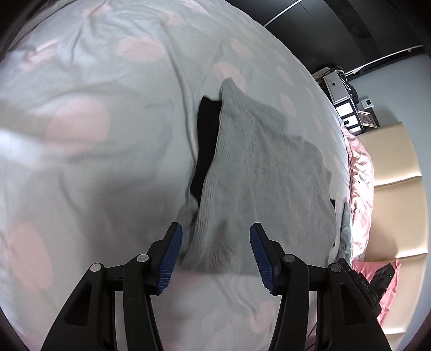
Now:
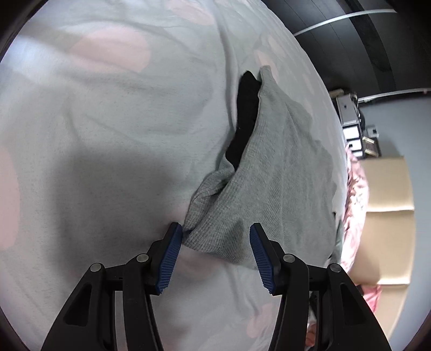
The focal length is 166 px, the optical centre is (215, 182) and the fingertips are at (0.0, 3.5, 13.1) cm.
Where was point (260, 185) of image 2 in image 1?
[227, 206]
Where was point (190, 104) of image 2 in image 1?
[154, 152]
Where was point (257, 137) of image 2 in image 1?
[214, 167]
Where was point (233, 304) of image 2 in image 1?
[228, 305]
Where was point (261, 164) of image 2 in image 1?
[222, 190]
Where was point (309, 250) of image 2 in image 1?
[304, 247]
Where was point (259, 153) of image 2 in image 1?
[217, 182]
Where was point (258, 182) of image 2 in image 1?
[224, 204]
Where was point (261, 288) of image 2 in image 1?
[257, 288]
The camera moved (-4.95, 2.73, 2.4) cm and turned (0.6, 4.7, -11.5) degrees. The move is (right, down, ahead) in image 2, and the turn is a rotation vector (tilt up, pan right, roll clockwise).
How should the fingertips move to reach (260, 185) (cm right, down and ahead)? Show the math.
Match in image 1: (227, 206)
Lens distortion: small
Corrected for the turn = (227, 206) rotated by (-0.6, -4.7, 11.5) degrees = (208, 208)
Shift in x = 208 − 260 = -52 px
Pixels from centre = 208 − 215 = -7 px
Depth = (focal length × move right − pixels from centre × move ahead) ÷ shift = (166 × (-4.95) − (-7) × 2.4) ÷ (-52) = (-821.7 − (-16.8)) ÷ (-52) = -804.9 ÷ (-52) = 15.5 cm
Right of the camera = (x − centre x) × depth ÷ focal length = (260 − 215) × 15.5 ÷ 166 = 4.2 cm
Down from the camera = (y − centre y) × depth ÷ focal length = (185 − 182) × 15.5 ÷ 166 = 0.3 cm
From the fingertips = (right, down, depth) − fingertips = (4.2, 0.3, 15.5) − (0.0, 3.5, 13.1) = (4.2, -3.2, 2.4) cm
Between the fingers? no
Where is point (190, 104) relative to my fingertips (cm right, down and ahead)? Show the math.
Match in image 1: (154, 152)
Lens distortion: small
Corrected for the turn = (154, 152) rotated by (-0.6, -4.7, 11.5) degrees = (146, 140)
Shift in x = 146 − 190 = -44 px
Pixels from centre = 146 − 215 = -69 px
Depth = (focal length × move right − pixels from centre × move ahead) ÷ shift = (166 × (-4.95) − (-69) × 2.4) ÷ (-44) = (-821.7 − (-165.6)) ÷ (-44) = -656.1 ÷ (-44) = 14.9 cm
Right of the camera ≈ -2.4 cm
Down from the camera ≈ -7.7 cm
From the fingertips = (right, down, depth) − fingertips = (-2.4, -7.7, 14.9) − (0.0, 3.5, 13.1) = (-2.4, -11.2, 1.8) cm
Between the fingers? no
